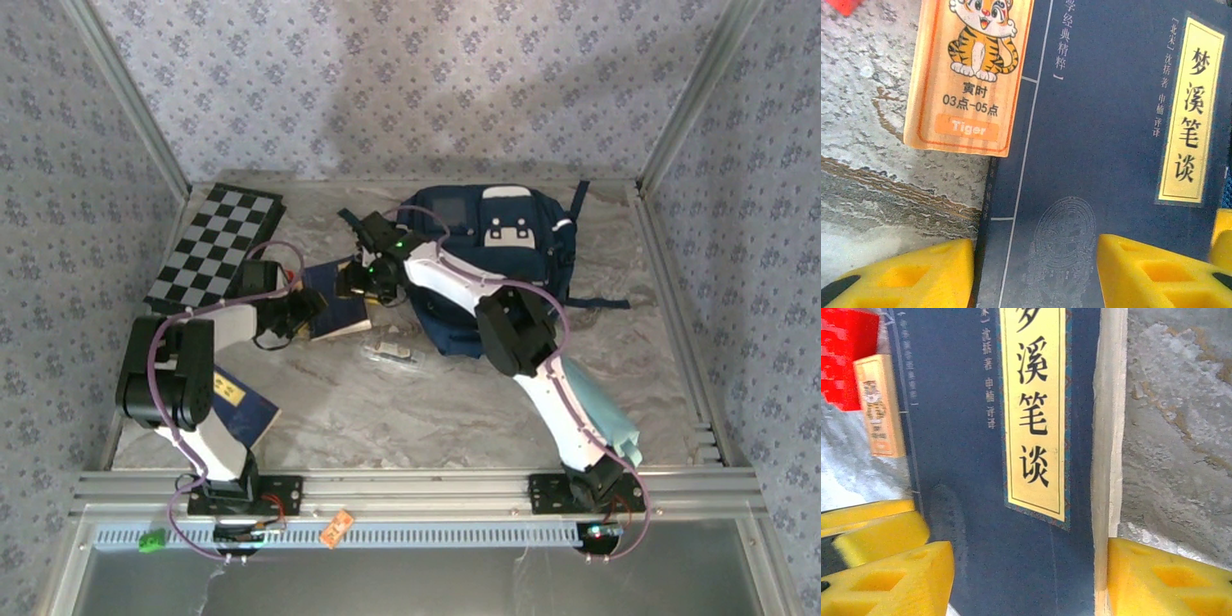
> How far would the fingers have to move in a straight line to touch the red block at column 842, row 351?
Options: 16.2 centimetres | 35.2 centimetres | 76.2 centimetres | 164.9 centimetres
16.2 centimetres
